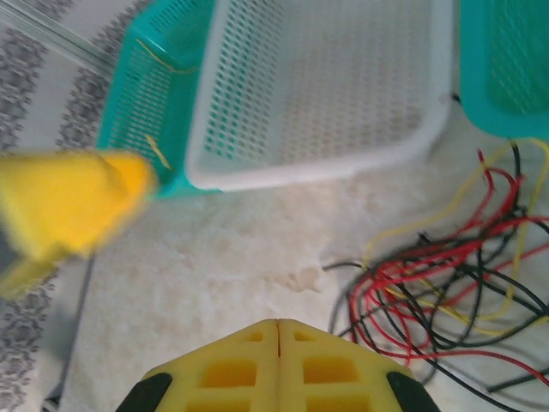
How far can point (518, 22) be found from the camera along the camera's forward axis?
259 millimetres

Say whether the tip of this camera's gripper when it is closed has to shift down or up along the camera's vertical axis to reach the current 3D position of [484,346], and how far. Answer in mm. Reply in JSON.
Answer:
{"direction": "down", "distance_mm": 67}

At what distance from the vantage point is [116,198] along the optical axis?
0.127 m

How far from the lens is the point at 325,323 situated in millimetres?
335

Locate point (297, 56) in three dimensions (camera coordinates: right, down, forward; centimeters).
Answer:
(3.0, -20.5, 44.9)

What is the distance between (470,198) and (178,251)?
395 millimetres

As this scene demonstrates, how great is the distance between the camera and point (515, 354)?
9.37 inches

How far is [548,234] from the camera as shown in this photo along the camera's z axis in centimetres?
24.3

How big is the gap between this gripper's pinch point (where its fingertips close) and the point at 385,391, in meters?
0.040

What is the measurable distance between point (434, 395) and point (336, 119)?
280 millimetres

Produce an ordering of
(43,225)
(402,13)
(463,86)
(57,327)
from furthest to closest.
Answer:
(57,327) → (402,13) → (463,86) → (43,225)

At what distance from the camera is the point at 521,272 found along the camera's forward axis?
0.813 feet

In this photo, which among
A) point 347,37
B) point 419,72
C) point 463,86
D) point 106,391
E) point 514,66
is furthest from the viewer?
point 106,391

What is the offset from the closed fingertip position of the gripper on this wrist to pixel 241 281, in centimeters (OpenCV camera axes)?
(-4.2, 5.4, 32.5)

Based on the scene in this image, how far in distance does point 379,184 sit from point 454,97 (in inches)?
5.32

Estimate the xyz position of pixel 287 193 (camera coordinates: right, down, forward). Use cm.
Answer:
(1.6, -1.9, 40.8)

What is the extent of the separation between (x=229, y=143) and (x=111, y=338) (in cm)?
41.2

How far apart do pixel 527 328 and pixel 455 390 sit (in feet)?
0.231

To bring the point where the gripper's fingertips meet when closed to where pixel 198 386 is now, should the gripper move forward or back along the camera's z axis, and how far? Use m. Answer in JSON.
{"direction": "back", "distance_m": 0.032}

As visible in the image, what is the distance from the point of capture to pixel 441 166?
303mm

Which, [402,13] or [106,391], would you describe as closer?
[402,13]

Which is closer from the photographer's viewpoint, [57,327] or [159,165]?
[159,165]

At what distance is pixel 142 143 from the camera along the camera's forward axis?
1.951 feet

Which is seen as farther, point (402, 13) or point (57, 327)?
point (57, 327)

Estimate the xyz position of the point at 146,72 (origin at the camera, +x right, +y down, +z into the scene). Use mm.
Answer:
(-234, -249, 610)

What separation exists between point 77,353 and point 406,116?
2.262 ft

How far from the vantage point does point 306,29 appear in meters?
0.450
